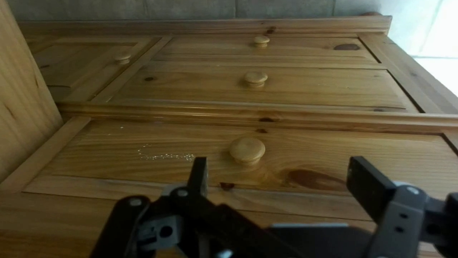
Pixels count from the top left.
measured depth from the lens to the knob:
32.4 centimeters
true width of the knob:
4.3 centimeters
